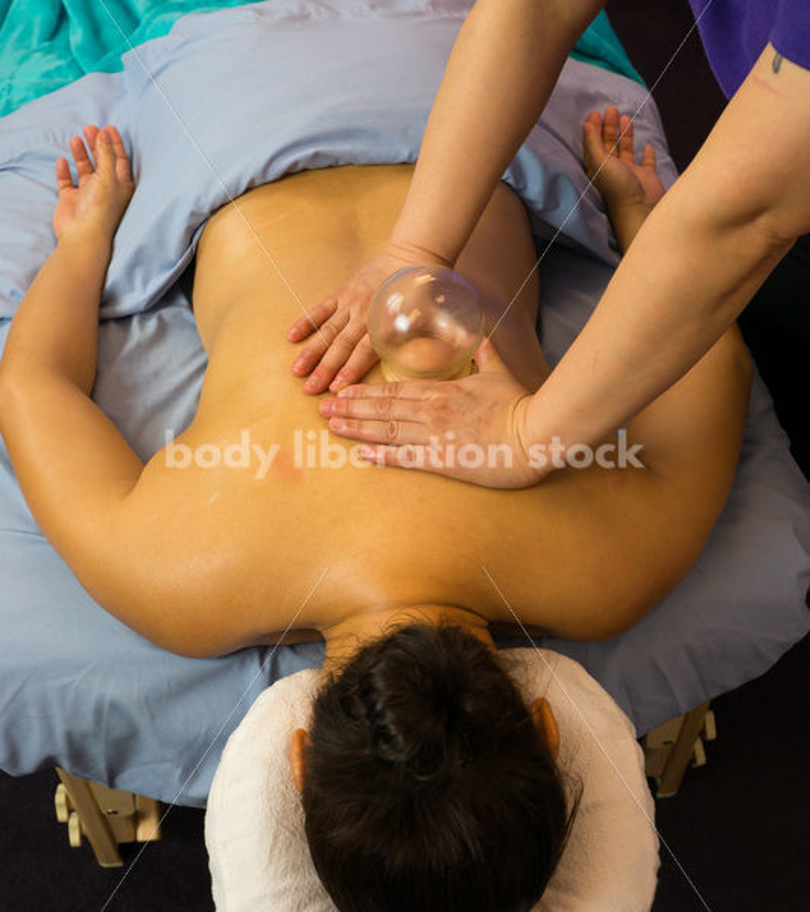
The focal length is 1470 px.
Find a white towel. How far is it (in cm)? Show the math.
Location: (585, 754)
Opposite edges: (208, 809), (646, 791)
Size in pixels = sqrt((646 - 208)^2 + (809 - 791)^2) = 438 px
Physical size ≈ 31.0 cm
Depth = focal length * physical size / size in pixels = 1470 * 31.0 / 438 = 104.0 cm
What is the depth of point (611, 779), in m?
1.058
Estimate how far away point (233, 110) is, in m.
1.315
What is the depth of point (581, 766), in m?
1.058
